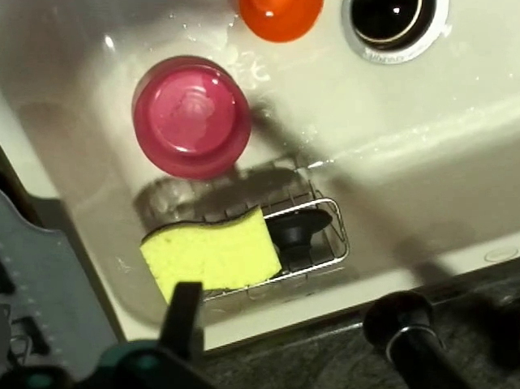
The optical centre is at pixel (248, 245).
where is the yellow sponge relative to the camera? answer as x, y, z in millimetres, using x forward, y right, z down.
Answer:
(542, -25, 8)
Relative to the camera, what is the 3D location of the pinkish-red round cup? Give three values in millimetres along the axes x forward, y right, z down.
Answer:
(653, -62, -135)
